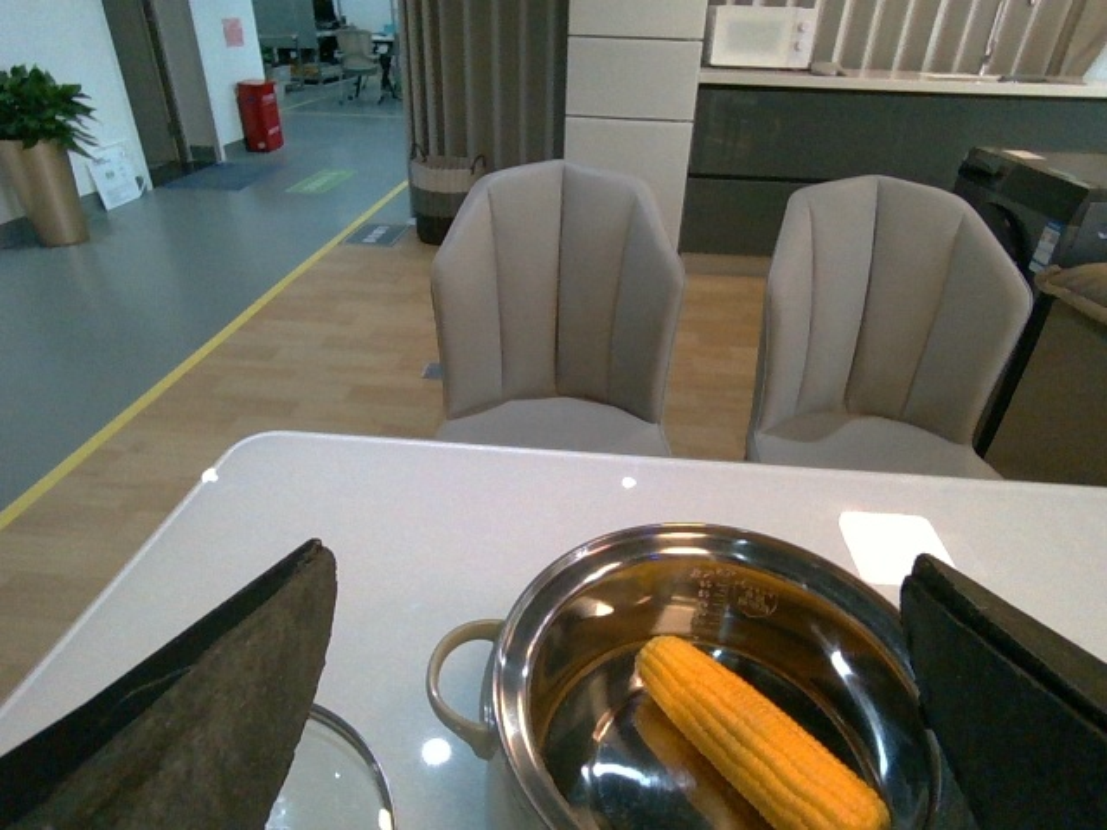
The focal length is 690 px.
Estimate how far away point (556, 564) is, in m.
0.423
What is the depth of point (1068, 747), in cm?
7.2
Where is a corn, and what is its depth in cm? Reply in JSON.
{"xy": [753, 735], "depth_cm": 38.3}
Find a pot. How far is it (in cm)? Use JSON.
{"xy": [516, 680], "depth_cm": 36.2}
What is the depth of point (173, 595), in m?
0.591
